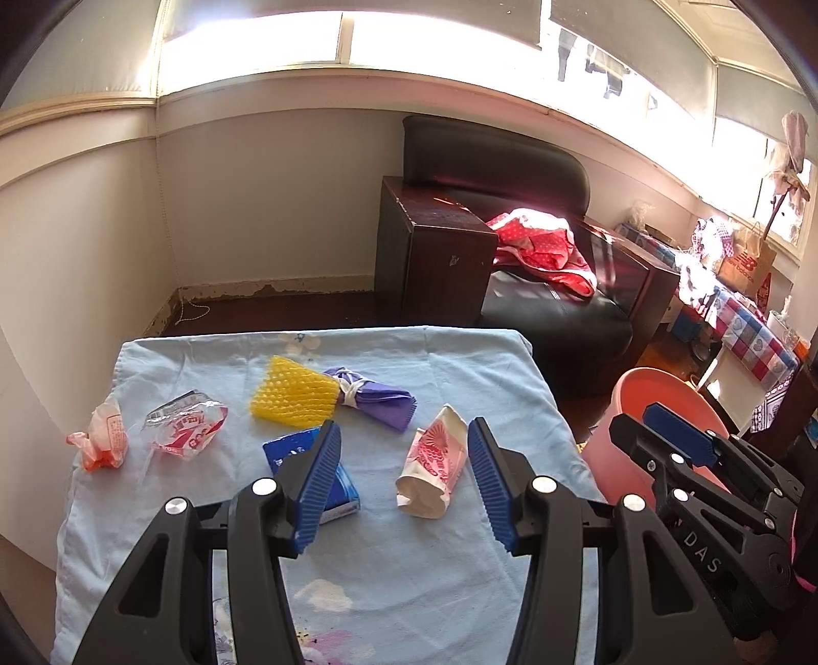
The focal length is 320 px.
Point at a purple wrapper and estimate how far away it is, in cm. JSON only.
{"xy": [390, 405], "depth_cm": 28.4}
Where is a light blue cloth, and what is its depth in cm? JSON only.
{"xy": [387, 585], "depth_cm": 17.1}
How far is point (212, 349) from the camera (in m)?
0.318
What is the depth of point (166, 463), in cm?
20.9
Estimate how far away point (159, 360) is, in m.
0.288
